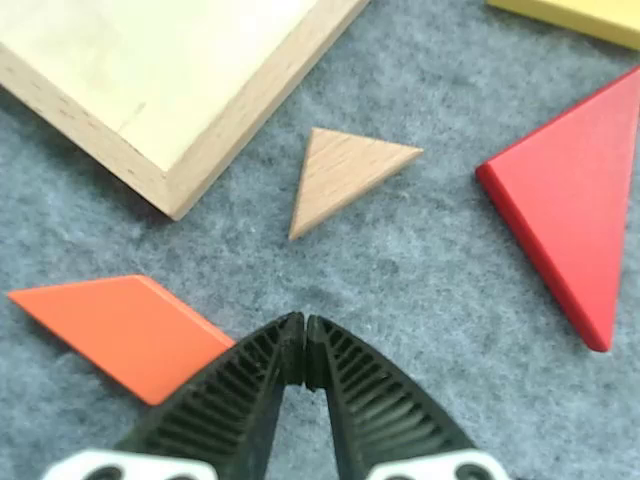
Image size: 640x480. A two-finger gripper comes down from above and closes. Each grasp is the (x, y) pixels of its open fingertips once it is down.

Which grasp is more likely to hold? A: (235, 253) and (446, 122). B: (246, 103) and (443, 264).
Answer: A

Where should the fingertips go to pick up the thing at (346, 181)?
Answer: [[249, 216], [436, 144]]

